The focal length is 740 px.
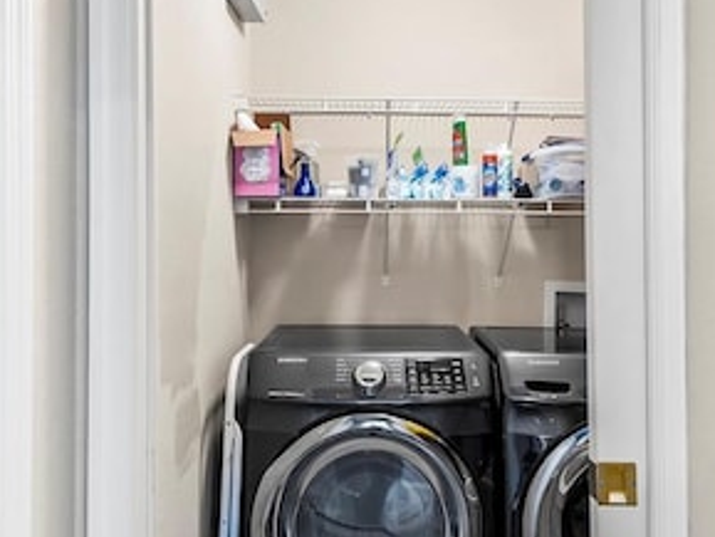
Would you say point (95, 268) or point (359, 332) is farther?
point (359, 332)

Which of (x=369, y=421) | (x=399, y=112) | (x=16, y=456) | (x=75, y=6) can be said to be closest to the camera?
(x=16, y=456)

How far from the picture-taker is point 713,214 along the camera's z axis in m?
1.01

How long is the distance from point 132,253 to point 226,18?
1.36 metres

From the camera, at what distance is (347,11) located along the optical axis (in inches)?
107

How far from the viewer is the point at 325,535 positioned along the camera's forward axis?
203 centimetres

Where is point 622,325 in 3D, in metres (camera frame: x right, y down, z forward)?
(0.40, 0.08, 1.13)

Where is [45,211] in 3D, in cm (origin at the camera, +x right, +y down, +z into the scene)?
(-41, -8, 98)

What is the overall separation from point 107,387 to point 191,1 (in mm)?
1087

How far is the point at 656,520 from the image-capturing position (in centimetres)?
112

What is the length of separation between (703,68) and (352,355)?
127 centimetres

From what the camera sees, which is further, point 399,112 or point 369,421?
point 399,112

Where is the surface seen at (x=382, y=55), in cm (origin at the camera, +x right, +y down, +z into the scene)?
(9, -80, 273)

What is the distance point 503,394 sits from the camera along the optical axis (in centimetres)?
204

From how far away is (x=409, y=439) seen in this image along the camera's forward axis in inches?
77.0

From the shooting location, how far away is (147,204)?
114cm

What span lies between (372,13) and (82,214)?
1905mm

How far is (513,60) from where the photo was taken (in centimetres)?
274

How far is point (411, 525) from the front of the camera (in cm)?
202

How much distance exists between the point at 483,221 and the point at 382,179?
45 centimetres

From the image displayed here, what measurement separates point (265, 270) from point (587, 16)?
5.86 feet

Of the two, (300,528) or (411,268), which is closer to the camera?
(300,528)

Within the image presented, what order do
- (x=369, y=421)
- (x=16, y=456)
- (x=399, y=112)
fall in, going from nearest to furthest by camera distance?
(x=16, y=456) < (x=369, y=421) < (x=399, y=112)
